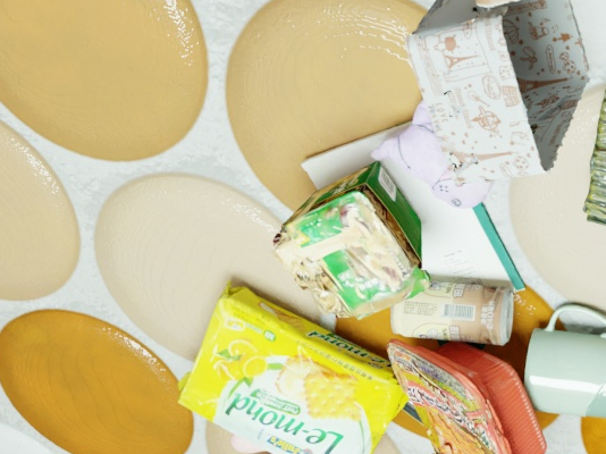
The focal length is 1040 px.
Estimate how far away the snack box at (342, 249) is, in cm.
97.6
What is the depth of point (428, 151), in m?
0.93
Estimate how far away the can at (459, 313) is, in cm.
104.3
